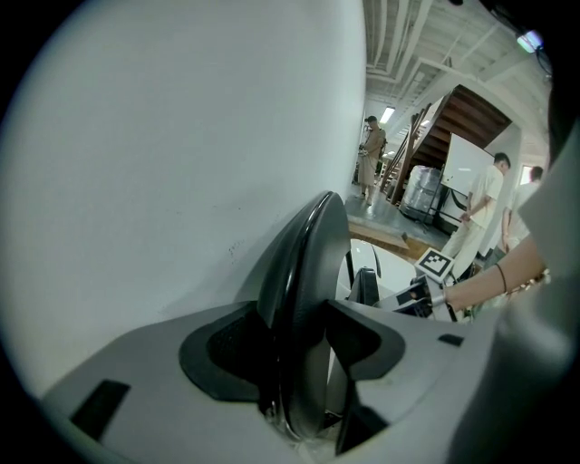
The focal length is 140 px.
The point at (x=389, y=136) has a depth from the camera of 11 feet.
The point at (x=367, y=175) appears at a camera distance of 9 feet.
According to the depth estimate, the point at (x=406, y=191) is 8 feet from the camera.
